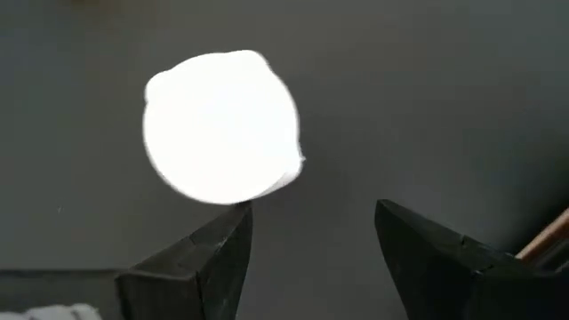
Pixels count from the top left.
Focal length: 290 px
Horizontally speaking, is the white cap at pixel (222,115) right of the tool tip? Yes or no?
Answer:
no
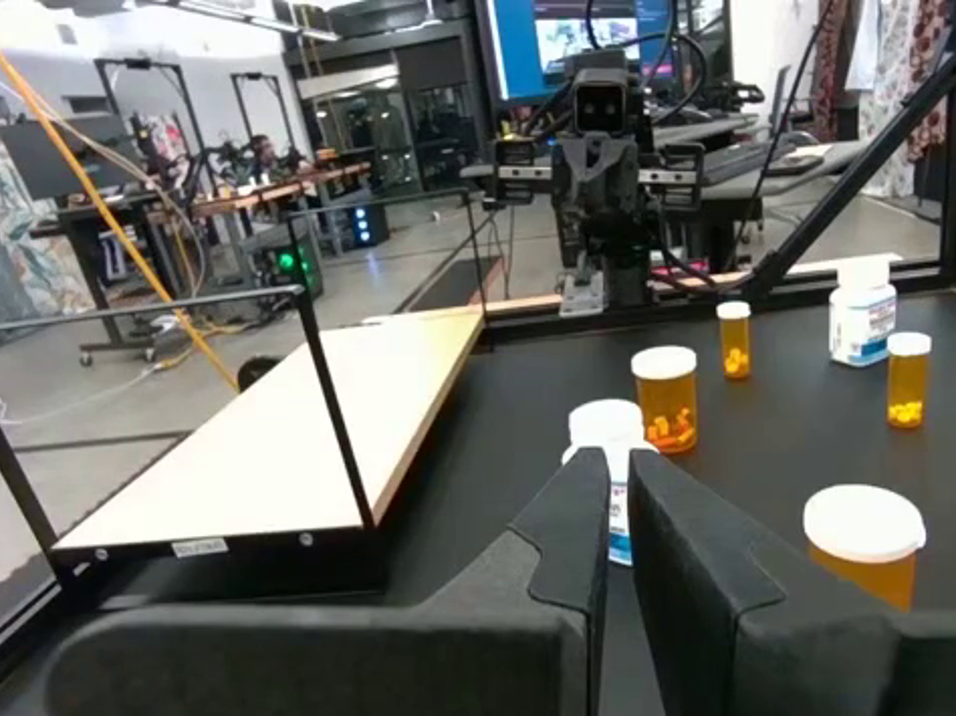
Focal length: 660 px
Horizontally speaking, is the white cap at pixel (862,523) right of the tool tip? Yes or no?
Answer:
yes
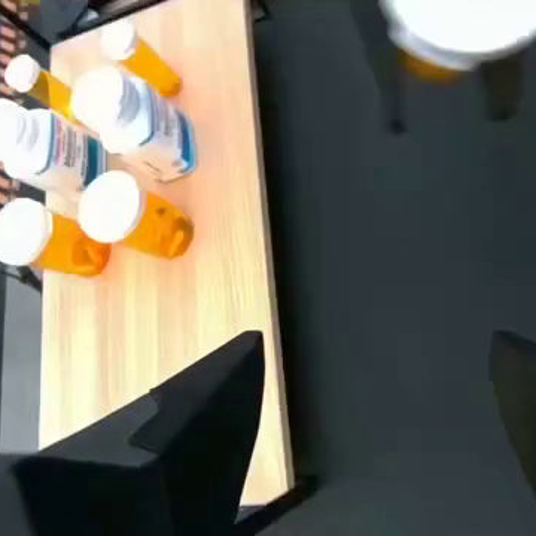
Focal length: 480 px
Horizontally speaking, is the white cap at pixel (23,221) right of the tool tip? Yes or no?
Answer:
no
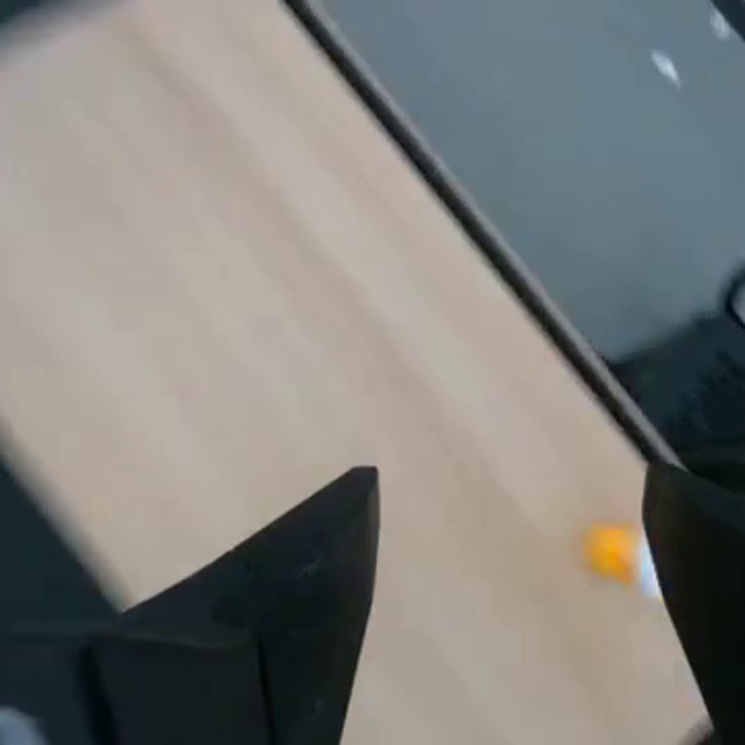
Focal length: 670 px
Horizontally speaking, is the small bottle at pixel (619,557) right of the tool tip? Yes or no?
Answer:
yes
